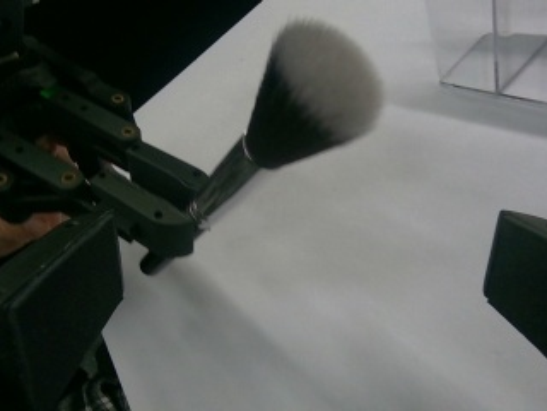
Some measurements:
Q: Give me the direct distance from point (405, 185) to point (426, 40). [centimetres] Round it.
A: I'd say 15 cm.
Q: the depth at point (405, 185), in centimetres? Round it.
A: Its depth is about 22 cm.
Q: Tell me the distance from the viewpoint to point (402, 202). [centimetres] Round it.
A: That's 22 cm.
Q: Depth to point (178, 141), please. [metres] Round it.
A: It's about 0.38 m away.
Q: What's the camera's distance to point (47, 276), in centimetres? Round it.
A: Roughly 6 cm.
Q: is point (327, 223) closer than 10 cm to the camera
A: No
